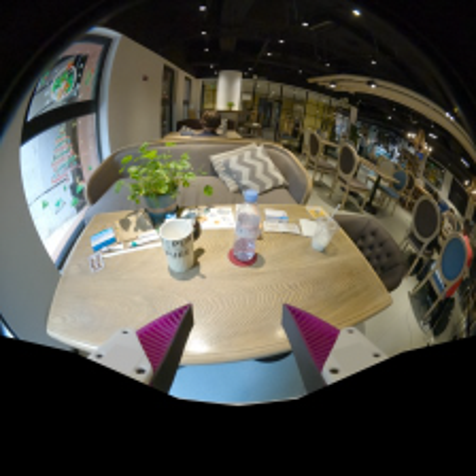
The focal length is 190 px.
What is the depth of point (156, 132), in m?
2.816
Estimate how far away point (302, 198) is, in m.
1.333
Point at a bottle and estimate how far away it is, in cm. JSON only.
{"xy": [247, 232], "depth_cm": 49.7}
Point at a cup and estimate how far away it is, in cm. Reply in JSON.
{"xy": [175, 234], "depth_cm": 47.0}
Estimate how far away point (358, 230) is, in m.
1.036
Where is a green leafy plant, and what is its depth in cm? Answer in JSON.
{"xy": [156, 175], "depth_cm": 57.0}
